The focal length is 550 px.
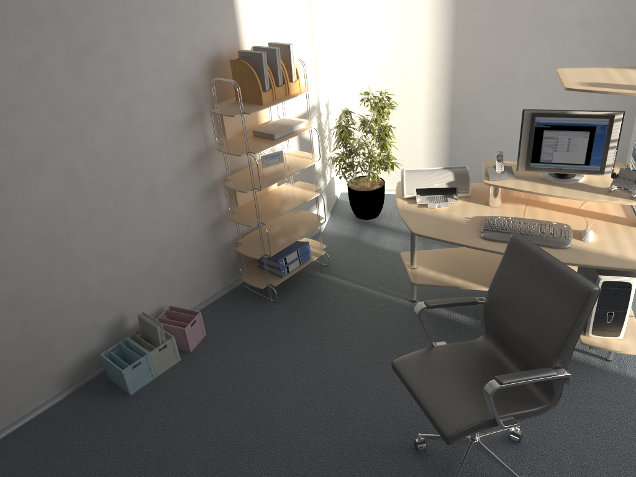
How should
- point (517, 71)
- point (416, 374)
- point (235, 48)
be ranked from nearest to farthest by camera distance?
1. point (416, 374)
2. point (235, 48)
3. point (517, 71)

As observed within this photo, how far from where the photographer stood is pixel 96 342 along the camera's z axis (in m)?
3.38

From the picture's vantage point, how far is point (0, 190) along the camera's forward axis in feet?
8.92

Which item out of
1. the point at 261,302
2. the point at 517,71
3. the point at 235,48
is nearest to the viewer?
the point at 235,48

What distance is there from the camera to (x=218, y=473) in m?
2.74

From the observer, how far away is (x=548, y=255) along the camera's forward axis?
230cm

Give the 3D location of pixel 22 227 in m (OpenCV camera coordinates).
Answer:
(-1.53, -0.06, 2.85)

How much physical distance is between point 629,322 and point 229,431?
94.0 inches

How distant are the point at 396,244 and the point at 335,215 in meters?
0.76

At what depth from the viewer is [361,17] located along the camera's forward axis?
4587mm

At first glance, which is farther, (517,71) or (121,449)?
(517,71)

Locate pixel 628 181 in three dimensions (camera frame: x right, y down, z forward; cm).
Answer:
(169, -31, 299)

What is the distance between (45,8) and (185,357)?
210 cm

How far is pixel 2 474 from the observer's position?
2.84 m

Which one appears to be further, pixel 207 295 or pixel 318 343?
pixel 207 295

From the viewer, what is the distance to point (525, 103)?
15.2 ft

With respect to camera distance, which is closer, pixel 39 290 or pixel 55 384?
pixel 39 290

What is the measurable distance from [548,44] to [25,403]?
14.6 feet

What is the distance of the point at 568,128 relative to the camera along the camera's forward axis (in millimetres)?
3079

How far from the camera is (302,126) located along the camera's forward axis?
3709 mm

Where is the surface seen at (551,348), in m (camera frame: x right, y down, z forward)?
(0.94, 0.44, 2.22)

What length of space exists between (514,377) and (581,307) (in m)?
0.37

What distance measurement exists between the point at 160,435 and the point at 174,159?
64.1 inches
